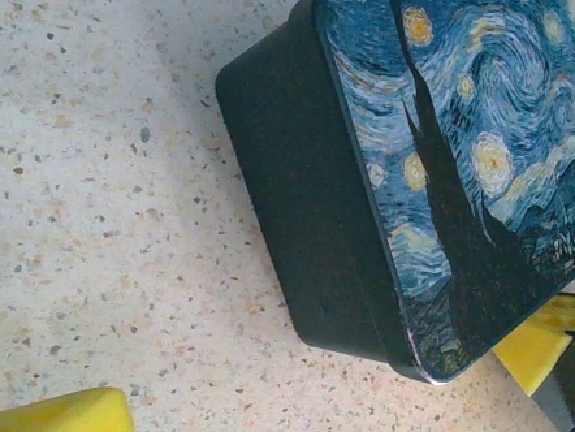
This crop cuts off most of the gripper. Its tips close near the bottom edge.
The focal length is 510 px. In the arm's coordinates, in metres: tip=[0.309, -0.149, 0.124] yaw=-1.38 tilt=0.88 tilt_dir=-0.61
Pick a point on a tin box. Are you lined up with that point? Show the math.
Tin box: pixel (463, 154)
Spot straight below the gripper: (159, 349)
Gap right in the image ≈ 0.074 m
Gap up in the image ≈ 0.068 m
Image right, in the arm's axes = (cos(yaw), sin(yaw)) = (cos(-1.38), sin(-1.38)) = (0.190, -0.982)
Image up, in the arm's axes = (-sin(yaw), cos(yaw)) = (0.982, 0.190)
Move = gap right × image right + gap up × image up = 0.074 × (0.190, -0.982) + 0.068 × (0.982, 0.190) = (0.081, -0.060) m
Target = tip + move = (0.309, -0.149) + (0.081, -0.060) = (0.390, -0.209) m
Distance to move = √(0.081² + (-0.060)²) = 0.101 m
Lined up (within 0.02 m)? 0.101 ≥ 0.02, so no
